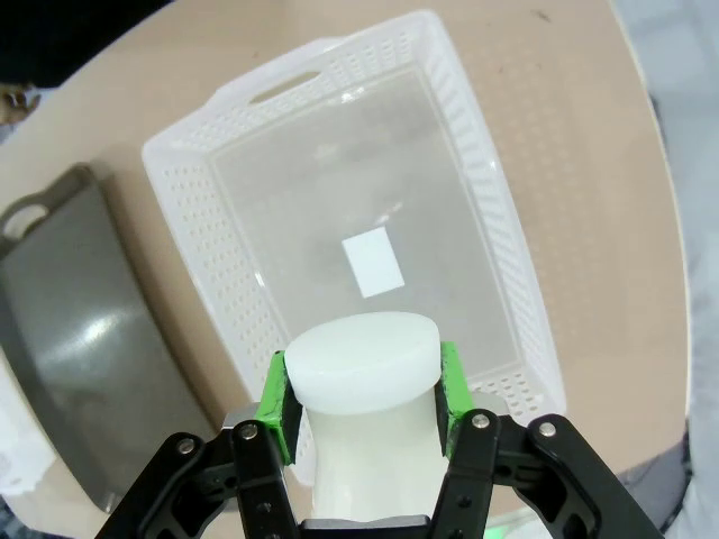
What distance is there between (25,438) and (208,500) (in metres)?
0.553

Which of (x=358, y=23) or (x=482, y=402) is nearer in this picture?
(x=482, y=402)

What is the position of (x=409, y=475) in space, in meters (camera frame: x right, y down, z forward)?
(0.016, 0.065, 0.125)

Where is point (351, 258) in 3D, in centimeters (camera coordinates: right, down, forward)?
(-0.8, -1.7, 32.3)

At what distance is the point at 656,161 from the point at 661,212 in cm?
4.6

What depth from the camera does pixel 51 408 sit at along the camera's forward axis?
40.4cm

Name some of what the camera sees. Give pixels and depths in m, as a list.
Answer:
- small white label (372,262): 0.322 m

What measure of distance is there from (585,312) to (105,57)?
0.504m

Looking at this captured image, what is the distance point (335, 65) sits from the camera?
0.238 meters

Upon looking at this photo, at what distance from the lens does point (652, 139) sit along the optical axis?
0.271m

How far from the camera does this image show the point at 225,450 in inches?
3.95

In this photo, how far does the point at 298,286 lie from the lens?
33.4 centimetres

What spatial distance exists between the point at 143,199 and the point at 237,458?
312 mm

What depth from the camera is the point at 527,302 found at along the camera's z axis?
26.2 centimetres

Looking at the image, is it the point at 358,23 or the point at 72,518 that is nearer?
the point at 358,23

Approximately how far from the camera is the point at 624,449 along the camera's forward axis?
34.8 cm

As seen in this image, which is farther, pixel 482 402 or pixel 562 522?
pixel 482 402

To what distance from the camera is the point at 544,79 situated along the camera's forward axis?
27.1cm
